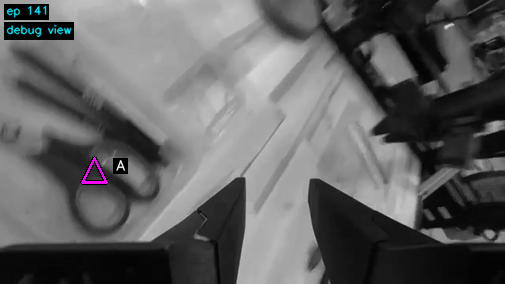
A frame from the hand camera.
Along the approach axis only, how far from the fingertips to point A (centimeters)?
I'd say 9.1 centimetres.
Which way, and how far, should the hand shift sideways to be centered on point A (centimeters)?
Looks like 14.1 centimetres left.
